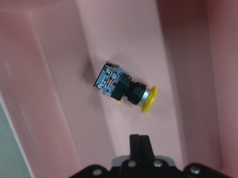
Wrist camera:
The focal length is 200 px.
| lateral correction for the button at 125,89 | left |
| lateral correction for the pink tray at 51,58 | left |
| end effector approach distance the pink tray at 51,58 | 10.9 centimetres |
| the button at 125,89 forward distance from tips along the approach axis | 8.8 centimetres |
